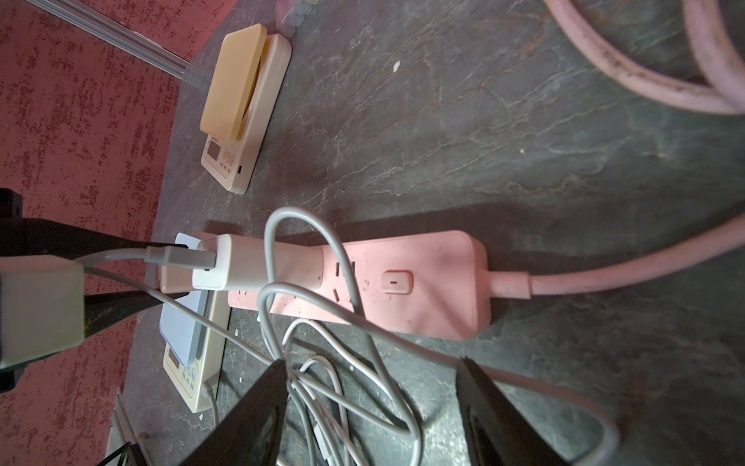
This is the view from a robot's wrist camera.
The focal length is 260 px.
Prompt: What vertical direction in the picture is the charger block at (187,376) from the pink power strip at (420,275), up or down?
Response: down

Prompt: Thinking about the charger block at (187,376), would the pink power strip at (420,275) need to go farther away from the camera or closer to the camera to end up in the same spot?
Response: farther

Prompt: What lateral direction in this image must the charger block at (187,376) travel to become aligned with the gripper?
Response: right

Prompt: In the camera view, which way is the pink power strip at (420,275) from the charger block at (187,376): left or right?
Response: right

